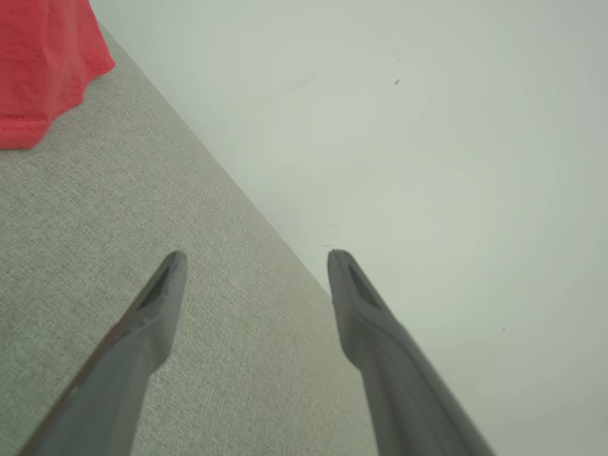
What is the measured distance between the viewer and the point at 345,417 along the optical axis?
0.350 metres

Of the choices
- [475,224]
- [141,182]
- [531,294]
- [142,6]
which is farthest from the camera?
[531,294]

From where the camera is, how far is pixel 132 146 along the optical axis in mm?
282

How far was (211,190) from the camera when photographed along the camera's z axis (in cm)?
36.6

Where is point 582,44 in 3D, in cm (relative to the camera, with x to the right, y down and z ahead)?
(40.1, -26.5, 55.9)

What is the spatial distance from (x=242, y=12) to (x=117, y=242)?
45.1 cm

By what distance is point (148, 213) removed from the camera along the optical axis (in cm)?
25.3

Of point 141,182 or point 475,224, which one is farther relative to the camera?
point 475,224

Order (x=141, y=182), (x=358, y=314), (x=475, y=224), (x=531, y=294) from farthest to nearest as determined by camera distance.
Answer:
(x=531, y=294), (x=475, y=224), (x=141, y=182), (x=358, y=314)

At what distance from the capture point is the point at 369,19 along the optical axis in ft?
1.761

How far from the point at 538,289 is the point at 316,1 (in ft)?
2.222

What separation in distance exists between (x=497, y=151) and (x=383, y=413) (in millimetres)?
655

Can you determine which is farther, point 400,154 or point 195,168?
point 400,154

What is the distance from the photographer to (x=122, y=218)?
0.749ft

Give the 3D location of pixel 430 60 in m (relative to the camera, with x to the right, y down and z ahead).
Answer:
(0.188, -0.249, 0.563)

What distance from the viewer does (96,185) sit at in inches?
8.80

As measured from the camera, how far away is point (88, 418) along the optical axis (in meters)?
0.053

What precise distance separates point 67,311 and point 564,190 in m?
0.762

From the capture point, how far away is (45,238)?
17.3 cm

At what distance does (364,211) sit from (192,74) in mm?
377

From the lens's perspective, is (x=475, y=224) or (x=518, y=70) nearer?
(x=518, y=70)

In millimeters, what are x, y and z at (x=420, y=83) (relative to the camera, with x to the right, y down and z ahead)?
(178, -221, 577)

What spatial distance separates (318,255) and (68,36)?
0.563 metres
